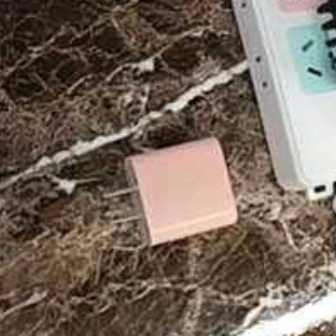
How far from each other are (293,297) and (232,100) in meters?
0.108

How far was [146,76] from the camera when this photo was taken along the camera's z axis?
29.1 centimetres

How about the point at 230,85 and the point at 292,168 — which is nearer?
the point at 292,168

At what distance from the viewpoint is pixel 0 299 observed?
0.880 feet

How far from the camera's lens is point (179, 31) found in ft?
0.973

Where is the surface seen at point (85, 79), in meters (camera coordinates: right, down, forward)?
(-0.041, -0.043, 0.284)

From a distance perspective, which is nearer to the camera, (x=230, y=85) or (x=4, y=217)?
(x=4, y=217)

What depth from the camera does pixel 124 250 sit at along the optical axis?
0.283m

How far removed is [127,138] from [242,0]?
9.0 cm

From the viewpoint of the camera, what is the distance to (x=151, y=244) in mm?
264

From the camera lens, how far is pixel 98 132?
284mm

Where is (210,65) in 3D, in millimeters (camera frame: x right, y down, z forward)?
(22, -52, 299)

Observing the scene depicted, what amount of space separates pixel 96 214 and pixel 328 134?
11.8cm

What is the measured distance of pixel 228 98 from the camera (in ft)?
0.984

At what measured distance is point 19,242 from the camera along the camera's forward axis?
0.272 m

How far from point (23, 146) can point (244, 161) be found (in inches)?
4.36

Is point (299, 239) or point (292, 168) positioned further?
point (299, 239)
